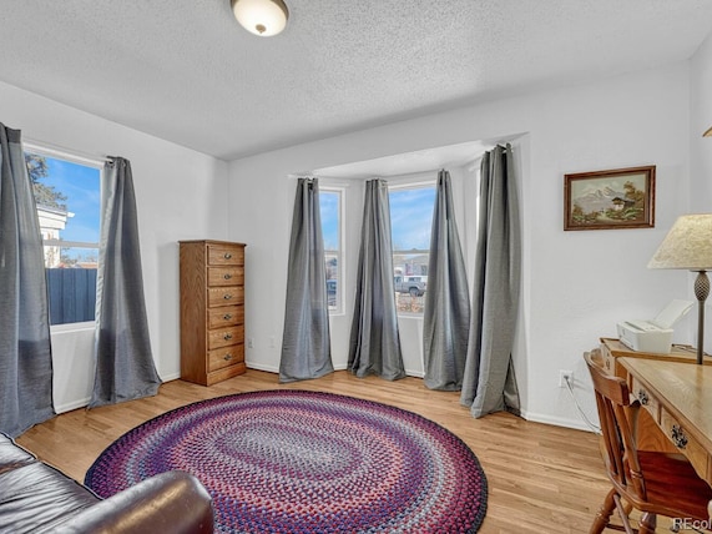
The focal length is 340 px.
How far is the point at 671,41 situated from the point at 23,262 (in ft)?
15.0

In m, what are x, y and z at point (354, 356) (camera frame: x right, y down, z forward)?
(-0.02, 1.04, 3.91)

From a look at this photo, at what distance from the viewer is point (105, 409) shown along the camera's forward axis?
2831mm

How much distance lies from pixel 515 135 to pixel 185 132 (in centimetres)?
307

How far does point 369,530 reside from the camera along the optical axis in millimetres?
1530

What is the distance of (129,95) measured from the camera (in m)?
2.60

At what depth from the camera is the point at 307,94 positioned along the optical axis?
8.59 feet

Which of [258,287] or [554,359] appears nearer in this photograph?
[554,359]

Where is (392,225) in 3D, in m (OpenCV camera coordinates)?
(0.42, -0.49, 3.96)

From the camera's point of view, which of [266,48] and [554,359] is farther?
[554,359]

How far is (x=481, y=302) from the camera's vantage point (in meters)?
2.90

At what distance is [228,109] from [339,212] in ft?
5.45

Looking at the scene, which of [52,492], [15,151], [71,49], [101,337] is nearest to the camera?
[52,492]

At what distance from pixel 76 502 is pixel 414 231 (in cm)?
340

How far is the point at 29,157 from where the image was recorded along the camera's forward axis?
2666 mm

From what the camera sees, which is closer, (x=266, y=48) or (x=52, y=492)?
(x=52, y=492)

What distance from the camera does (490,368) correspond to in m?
2.75

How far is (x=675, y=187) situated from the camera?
2249 mm

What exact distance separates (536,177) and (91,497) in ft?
10.2

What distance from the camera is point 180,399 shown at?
306 cm

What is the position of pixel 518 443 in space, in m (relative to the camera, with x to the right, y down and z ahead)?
(1.11, 1.21, 2.30)

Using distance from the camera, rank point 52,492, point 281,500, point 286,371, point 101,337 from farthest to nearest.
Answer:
point 286,371
point 101,337
point 281,500
point 52,492

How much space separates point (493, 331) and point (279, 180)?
2.76 m
